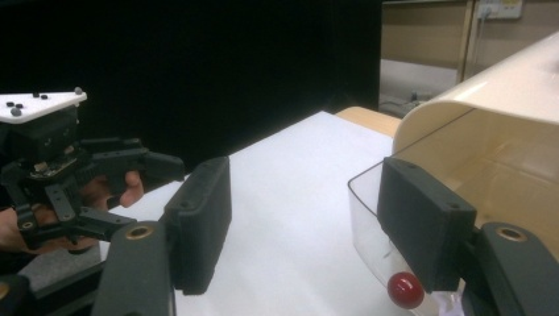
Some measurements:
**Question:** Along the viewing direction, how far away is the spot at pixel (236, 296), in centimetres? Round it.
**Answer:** 31 centimetres

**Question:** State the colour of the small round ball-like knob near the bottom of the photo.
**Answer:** red

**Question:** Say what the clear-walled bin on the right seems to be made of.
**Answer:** transparent plastic

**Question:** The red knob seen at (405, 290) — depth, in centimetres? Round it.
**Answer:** 14 centimetres

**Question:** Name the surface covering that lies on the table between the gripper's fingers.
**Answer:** a white sheet

